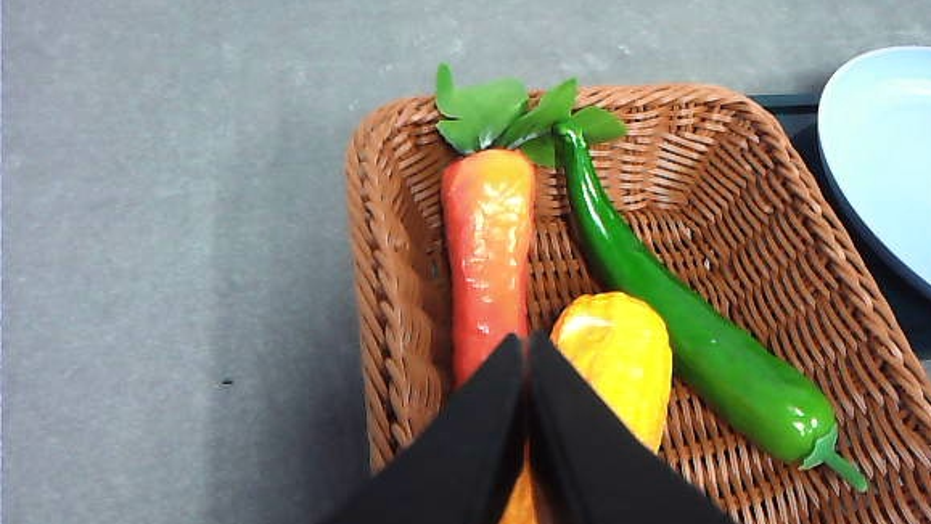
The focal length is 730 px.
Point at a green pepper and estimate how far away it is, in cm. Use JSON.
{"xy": [756, 391], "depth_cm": 28.0}
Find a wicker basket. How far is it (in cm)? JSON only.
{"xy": [705, 176], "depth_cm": 36.2}
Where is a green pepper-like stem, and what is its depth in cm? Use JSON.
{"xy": [824, 455], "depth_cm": 27.0}
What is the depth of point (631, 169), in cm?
35.7
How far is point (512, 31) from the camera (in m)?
0.460
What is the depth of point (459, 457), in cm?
8.4
